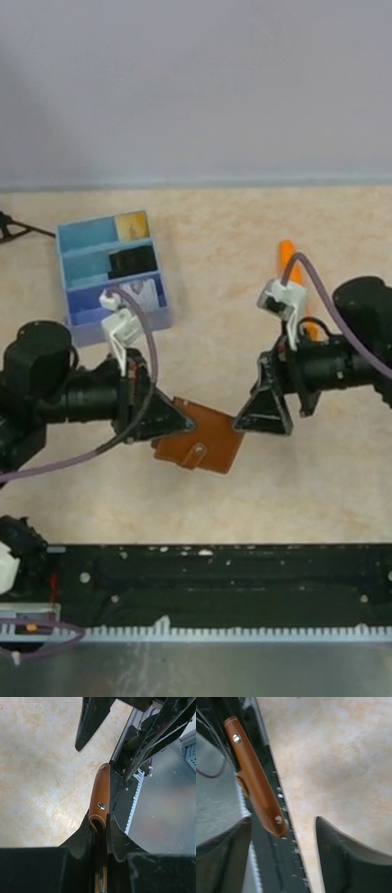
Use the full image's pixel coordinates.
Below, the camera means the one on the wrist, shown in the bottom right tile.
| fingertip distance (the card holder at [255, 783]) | 1.5 inches |
